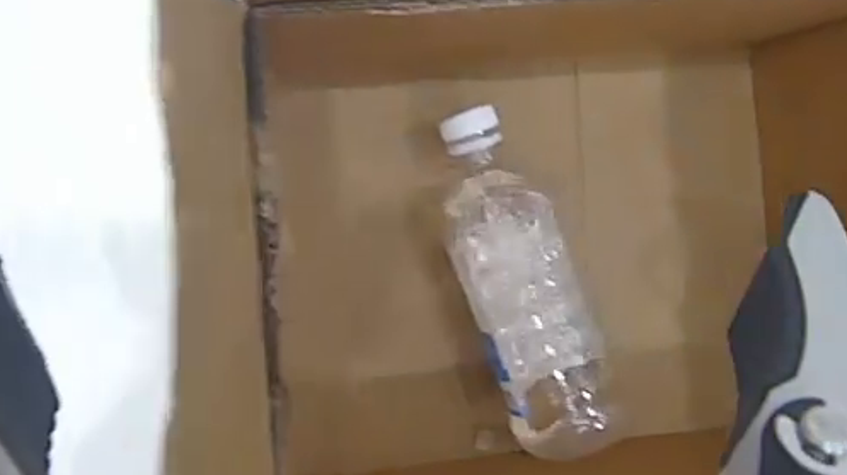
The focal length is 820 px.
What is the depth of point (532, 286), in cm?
41.0
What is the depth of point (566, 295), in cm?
41.3
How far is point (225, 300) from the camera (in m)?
0.193
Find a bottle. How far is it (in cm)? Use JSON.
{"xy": [501, 228], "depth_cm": 41.1}
